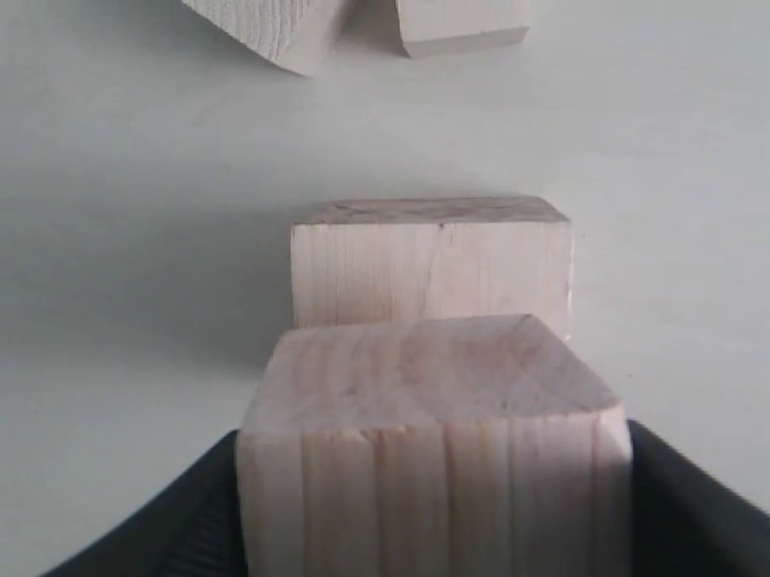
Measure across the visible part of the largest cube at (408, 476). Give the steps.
Actual size: about 5.6 cm
Opposite edges: (239, 477), (628, 475)
Size in the image = sqrt((628 - 239)^2 + (477 - 475)^2) = 389 px
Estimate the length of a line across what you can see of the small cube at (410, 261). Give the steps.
Actual size: about 7.8 cm
Opposite edges: (293, 257), (571, 268)
Size in the image = sqrt((571 - 293)^2 + (268 - 257)^2) = 278 px
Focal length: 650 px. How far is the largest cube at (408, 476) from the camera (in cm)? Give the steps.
Distance from the camera = focal length * actual size / size in the image = 650 * 5.6 / 389 = 9.4 cm
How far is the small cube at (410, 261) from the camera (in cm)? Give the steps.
Distance from the camera = focal length * actual size / size in the image = 650 * 7.8 / 278 = 18.2 cm
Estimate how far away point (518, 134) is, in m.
0.251
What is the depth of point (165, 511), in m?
0.086
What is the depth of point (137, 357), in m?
0.283
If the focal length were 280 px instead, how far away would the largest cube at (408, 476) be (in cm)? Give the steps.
Distance from the camera = focal length * actual size / size in the image = 280 * 5.6 / 389 = 4.0 cm
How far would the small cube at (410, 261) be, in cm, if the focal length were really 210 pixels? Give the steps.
Distance from the camera = focal length * actual size / size in the image = 210 * 7.8 / 278 = 5.9 cm
